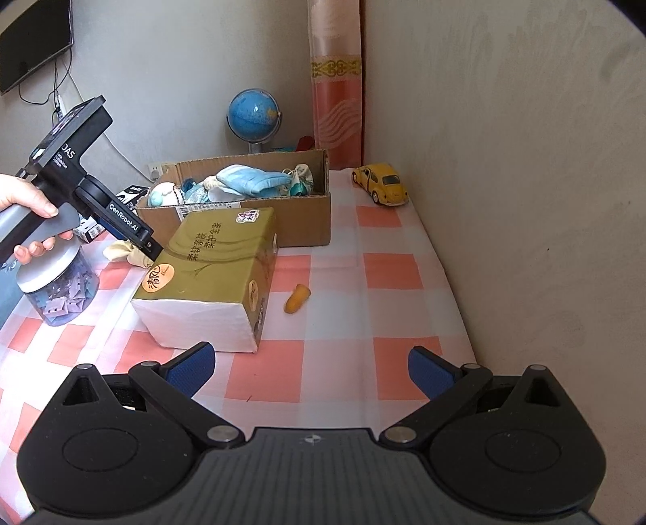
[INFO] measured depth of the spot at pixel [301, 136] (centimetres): 122
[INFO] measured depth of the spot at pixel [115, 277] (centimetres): 32
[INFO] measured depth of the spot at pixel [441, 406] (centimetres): 6
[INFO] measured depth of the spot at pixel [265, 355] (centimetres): 23
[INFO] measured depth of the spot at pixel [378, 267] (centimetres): 30
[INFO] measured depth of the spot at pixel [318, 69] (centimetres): 69
